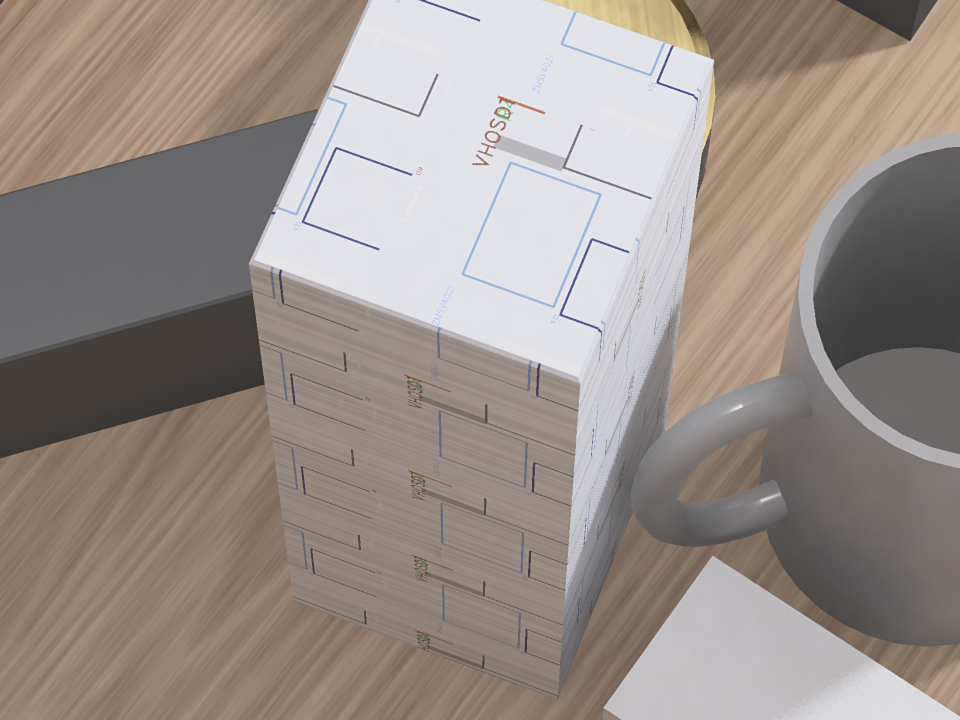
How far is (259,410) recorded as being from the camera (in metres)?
0.889

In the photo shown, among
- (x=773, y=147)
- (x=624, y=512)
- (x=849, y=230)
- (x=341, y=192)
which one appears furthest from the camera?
(x=773, y=147)

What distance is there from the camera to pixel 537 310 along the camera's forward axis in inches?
27.13

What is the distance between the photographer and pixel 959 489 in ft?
2.538

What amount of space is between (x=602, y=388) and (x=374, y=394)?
0.146 ft

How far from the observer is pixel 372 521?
798mm

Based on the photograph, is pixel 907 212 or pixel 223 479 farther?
pixel 223 479

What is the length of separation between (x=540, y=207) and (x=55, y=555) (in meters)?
0.222

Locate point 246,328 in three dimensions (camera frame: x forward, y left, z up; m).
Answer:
(0.858, 0.053, 0.007)

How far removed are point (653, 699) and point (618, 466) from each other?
51 mm

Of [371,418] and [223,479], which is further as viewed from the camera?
[223,479]

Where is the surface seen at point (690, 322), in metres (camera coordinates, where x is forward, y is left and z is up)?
(0.898, -0.050, 0.009)

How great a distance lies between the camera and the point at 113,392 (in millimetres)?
868

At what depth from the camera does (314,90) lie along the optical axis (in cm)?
92.1

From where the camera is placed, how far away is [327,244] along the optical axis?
694mm

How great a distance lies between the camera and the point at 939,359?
2.921 ft

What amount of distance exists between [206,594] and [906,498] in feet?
0.579
